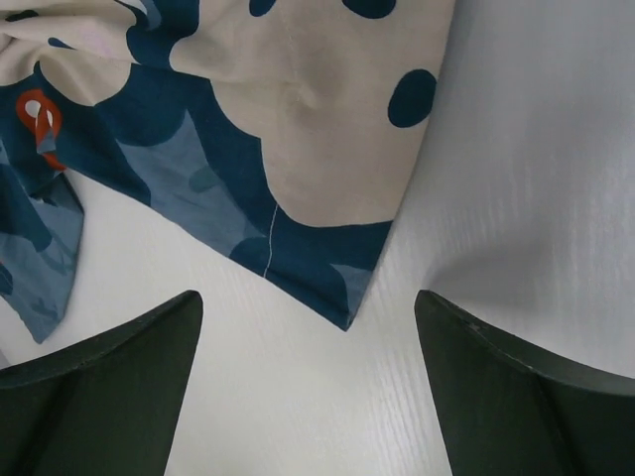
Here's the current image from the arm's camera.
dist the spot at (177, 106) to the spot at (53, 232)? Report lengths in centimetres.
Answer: 18.3 cm.
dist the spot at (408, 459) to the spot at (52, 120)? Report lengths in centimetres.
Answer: 25.7 cm.
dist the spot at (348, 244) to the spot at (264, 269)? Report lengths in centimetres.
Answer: 5.1 cm.
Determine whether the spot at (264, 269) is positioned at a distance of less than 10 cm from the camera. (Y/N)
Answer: N.
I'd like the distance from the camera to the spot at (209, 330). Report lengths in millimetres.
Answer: 237 mm.
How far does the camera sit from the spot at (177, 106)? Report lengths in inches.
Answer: 6.5 in.
